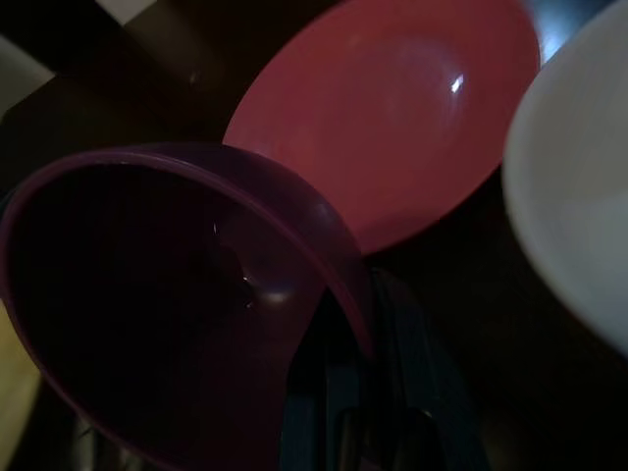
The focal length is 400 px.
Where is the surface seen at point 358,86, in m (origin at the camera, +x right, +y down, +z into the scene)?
(0.030, -0.093, 0.258)

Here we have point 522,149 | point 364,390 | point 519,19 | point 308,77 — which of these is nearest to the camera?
point 364,390

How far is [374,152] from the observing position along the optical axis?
0.743 feet

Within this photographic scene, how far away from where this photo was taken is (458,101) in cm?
20.7

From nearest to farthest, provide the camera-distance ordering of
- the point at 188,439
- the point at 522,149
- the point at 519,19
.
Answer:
the point at 188,439 → the point at 522,149 → the point at 519,19

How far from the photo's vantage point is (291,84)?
0.287 metres

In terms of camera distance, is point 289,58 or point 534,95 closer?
point 534,95

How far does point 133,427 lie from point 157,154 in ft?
0.248

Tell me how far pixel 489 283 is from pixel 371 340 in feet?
0.356

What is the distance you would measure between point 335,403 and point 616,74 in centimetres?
16.4

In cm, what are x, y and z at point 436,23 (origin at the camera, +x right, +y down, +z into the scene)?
(7.3, -12.2, 23.3)

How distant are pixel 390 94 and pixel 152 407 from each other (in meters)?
0.206

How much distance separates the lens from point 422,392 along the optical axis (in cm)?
6.3

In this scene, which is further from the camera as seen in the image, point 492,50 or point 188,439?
point 492,50

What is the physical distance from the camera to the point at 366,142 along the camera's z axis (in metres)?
0.234

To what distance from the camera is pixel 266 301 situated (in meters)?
0.155

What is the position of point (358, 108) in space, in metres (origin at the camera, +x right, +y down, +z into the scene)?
(0.029, -0.077, 0.250)

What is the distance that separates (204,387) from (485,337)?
105mm

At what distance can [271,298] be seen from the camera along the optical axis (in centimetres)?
15.5

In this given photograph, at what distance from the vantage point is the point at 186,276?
14.4 centimetres

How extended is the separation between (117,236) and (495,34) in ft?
0.654

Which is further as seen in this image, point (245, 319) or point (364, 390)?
point (245, 319)

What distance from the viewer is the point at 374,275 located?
92mm
